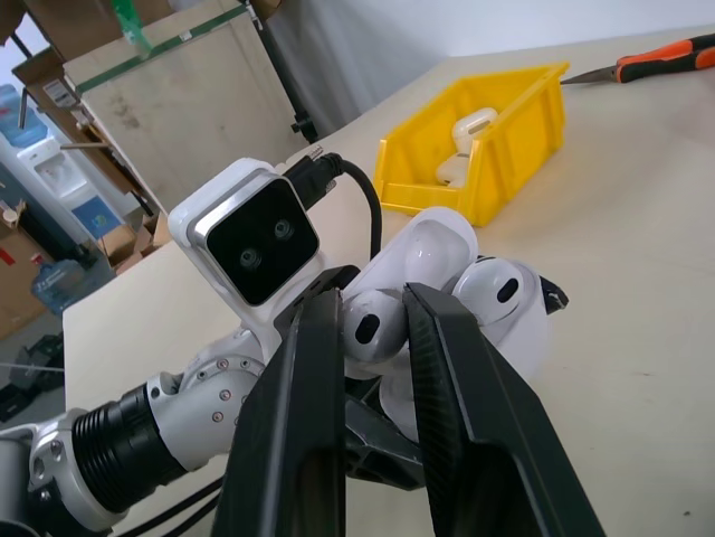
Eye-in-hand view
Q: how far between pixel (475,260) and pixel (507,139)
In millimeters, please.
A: 298mm.
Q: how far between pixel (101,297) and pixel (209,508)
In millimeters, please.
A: 515mm.
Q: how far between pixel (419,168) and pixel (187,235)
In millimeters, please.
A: 343mm.
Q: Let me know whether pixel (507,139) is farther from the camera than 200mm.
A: Yes.
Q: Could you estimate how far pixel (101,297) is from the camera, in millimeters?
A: 672mm.
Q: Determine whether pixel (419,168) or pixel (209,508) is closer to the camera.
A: Pixel (209,508).
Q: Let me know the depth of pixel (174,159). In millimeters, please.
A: 1055mm.
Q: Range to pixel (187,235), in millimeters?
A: 161mm.
